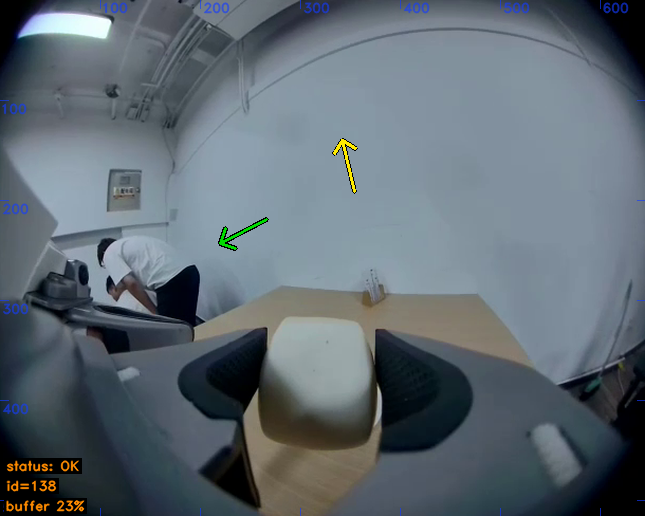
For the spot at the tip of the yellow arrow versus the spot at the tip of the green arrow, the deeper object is the spot at the tip of the green arrow.
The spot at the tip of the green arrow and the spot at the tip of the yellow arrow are 118.1 centimeters apart.
